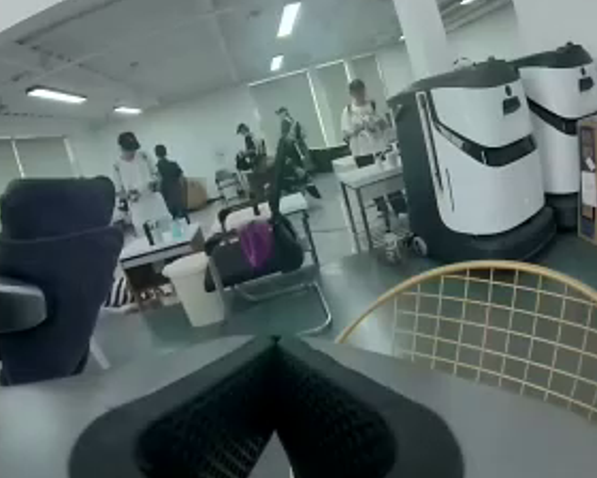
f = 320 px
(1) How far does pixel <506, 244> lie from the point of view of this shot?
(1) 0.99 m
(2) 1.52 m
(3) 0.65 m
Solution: 2
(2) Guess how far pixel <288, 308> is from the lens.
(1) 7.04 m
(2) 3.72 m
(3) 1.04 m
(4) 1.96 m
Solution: 4
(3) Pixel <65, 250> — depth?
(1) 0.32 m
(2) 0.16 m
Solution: 2
